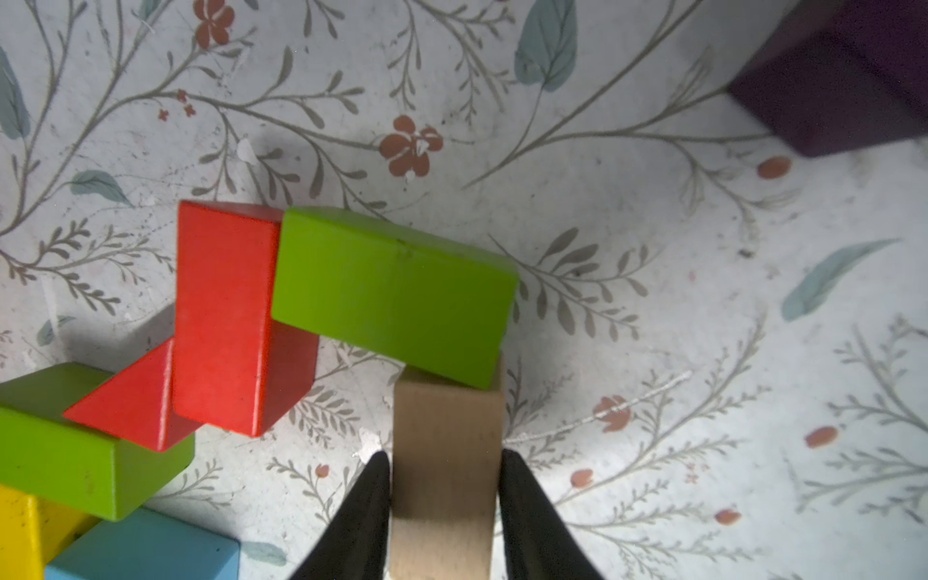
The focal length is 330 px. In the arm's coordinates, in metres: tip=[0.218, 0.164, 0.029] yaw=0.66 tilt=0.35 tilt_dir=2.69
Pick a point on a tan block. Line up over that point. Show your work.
Tan block: at (447, 452)
Where the gripper would land: (451, 469)
Error right in the picture ≈ 0.001 m
Error up in the picture ≈ 0.013 m
Picture right, in the arm's axes = (cos(yaw), sin(yaw)) = (cos(0.66), sin(0.66)) = (0.790, 0.613)
Picture up, in the arm's axes = (-sin(yaw), cos(yaw)) = (-0.613, 0.790)
Move = error right · picture right + error up · picture up = 0.001 · (0.790, 0.613) + 0.013 · (-0.613, 0.790) = (-0.007, 0.011) m
Goal = tip + move = (0.218, 0.164) + (-0.007, 0.011) = (0.211, 0.175) m
Distance to move = √((-0.007)² + 0.011²) = 0.013 m
Lined up before the move (within 0.02 m)? 0.013 < 0.02, so yes
